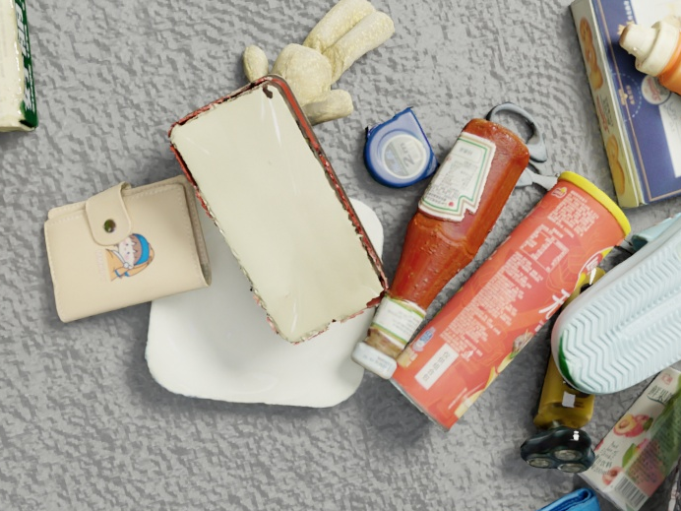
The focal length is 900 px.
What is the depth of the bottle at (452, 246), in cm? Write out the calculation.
Opposite edges: (506, 128), (363, 367)
Real span parallel to the image plane ≈ 20.9 cm
Span in pixels = √((506 - 363)² + (367 - 128)²) = 279 px
Distance from the camera = focal length × real span / span in pixels = 900 × 20.9 / 279 = 67.4 cm
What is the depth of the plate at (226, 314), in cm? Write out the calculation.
Opposite edges: (159, 298), (346, 399)
Real span parallel to the image plane ≈ 15.9 cm
Span in pixels = √((346 - 159)² + (399 - 298)²) = 213 px
Distance from the camera = focal length × real span / span in pixels = 900 × 15.9 / 213 = 67.2 cm
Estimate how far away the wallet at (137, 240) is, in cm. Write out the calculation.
Opposite edges: (48, 265), (200, 226)
Real span parallel to the image plane ≈ 11.1 cm
Span in pixels = √((200 - 48)² + (265 - 226)²) = 157 px
Distance from the camera = focal length × real span / span in pixels = 900 × 11.1 / 157 = 63.6 cm
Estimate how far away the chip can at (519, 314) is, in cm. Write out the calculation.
Opposite edges: (604, 193), (415, 405)
Real span parallel to the image plane ≈ 22.1 cm
Span in pixels = √((604 - 415)² + (405 - 193)²) = 284 px
Distance from the camera = focal length × real span / span in pixels = 900 × 22.1 / 284 = 70.0 cm
